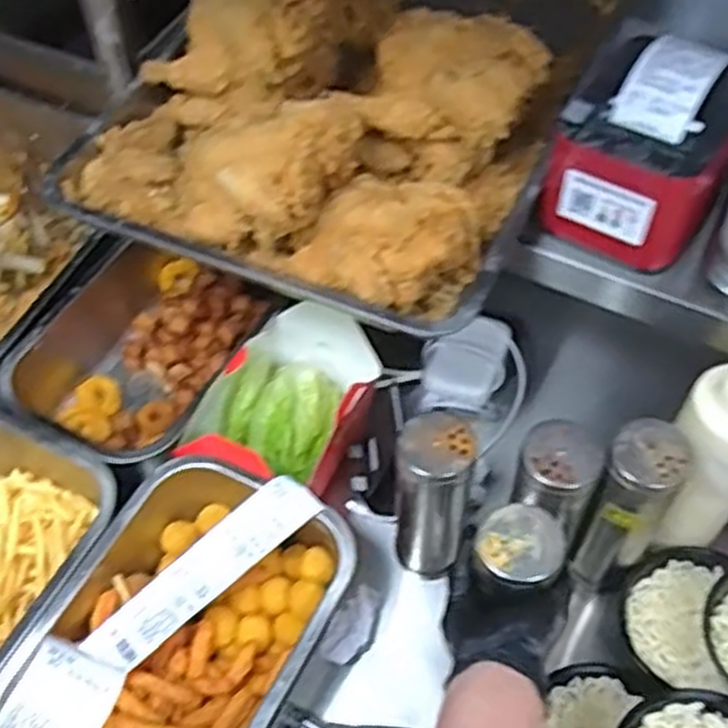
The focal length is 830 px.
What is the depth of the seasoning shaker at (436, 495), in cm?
73.0
